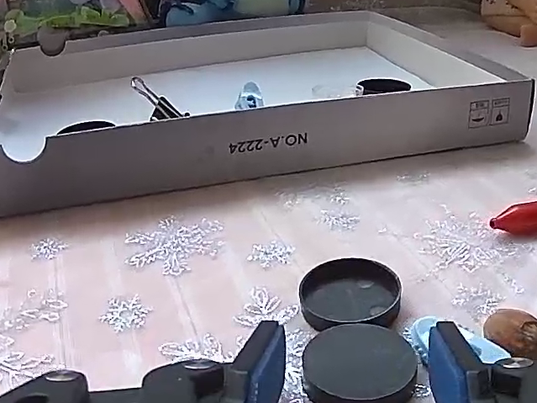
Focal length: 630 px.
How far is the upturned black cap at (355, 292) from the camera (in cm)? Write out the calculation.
True span: about 3.4 cm
Edge pixels: (299, 296), (401, 290)
Span in the image = sqrt((401 - 299)^2 + (296 - 290)^2) = 102 px
Distance from the camera = focal length * true span / span in the image = 630 * 3.4 / 102 = 21.0 cm
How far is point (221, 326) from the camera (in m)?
0.196
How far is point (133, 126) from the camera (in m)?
0.255
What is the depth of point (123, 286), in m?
0.211
